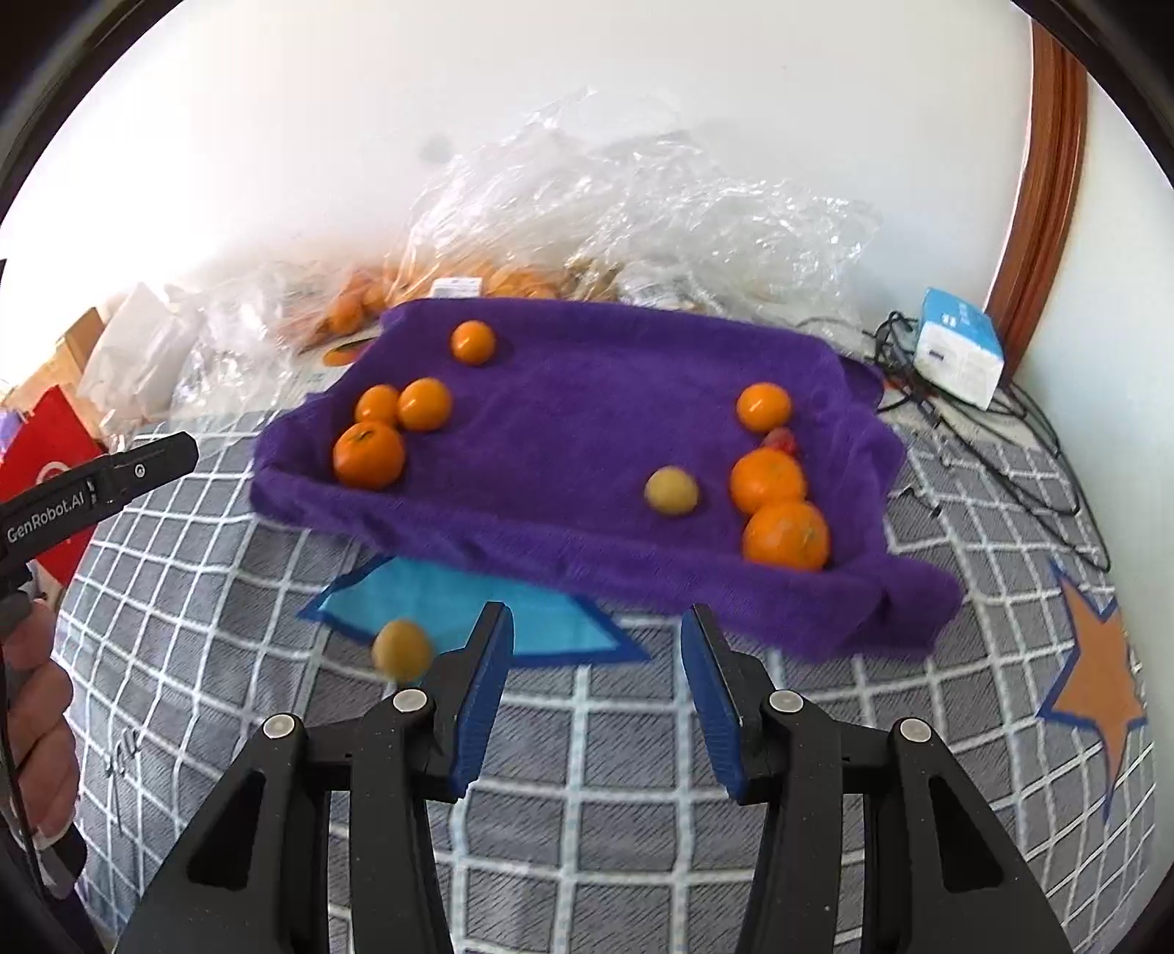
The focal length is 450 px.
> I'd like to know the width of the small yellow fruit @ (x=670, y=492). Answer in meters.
The breadth of the small yellow fruit @ (x=670, y=492) is about 0.027 meters.
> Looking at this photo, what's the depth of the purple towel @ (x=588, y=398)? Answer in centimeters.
The estimated depth of the purple towel @ (x=588, y=398) from the camera is 29.1 centimeters.
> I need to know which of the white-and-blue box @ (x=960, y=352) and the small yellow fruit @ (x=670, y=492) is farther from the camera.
Depth comparison of the white-and-blue box @ (x=960, y=352) and the small yellow fruit @ (x=670, y=492): the farther is the white-and-blue box.
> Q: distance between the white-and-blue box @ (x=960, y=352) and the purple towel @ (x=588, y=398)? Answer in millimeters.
The real-world distance between the white-and-blue box @ (x=960, y=352) and the purple towel @ (x=588, y=398) is approximately 334 millimeters.
